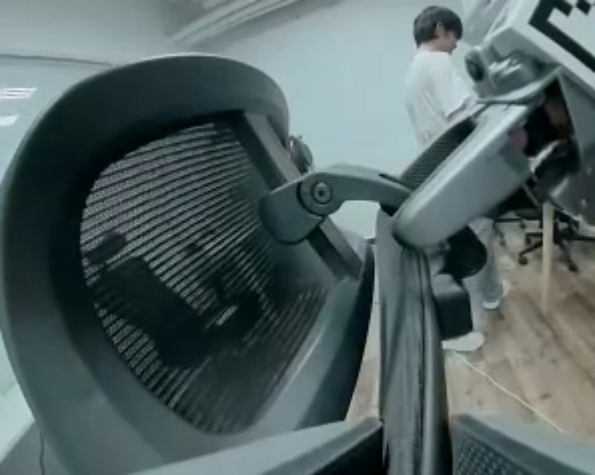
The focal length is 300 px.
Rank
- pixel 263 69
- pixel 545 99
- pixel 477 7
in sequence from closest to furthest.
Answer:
pixel 545 99, pixel 477 7, pixel 263 69

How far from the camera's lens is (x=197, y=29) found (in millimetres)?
2898

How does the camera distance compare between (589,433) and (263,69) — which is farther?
(263,69)

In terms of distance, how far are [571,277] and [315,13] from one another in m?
3.457

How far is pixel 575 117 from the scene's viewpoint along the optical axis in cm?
10.3

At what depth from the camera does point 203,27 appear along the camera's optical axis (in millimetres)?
2896

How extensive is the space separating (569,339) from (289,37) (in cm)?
365.4

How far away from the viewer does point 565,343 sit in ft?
3.306

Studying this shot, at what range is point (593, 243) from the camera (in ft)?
5.162

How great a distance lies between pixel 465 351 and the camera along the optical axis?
1.340 metres

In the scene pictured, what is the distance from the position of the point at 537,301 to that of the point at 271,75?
3309 mm

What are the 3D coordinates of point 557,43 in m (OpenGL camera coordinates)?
(0.113, 0.101, -0.097)

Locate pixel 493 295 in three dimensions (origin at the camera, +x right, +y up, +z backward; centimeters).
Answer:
(117.2, -35.0, -155.0)

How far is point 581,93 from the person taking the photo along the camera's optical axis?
9.9 cm

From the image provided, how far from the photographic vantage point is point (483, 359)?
1.217 meters

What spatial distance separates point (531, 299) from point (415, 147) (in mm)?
2101

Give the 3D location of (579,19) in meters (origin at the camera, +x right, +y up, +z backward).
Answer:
(0.123, 0.116, -0.089)

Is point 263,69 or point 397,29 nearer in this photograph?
point 397,29

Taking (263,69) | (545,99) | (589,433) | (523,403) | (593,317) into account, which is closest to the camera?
(545,99)

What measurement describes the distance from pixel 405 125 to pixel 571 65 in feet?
10.612

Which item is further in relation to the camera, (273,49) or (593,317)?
(273,49)

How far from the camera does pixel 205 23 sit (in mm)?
2833

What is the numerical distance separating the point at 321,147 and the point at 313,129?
21.0 cm
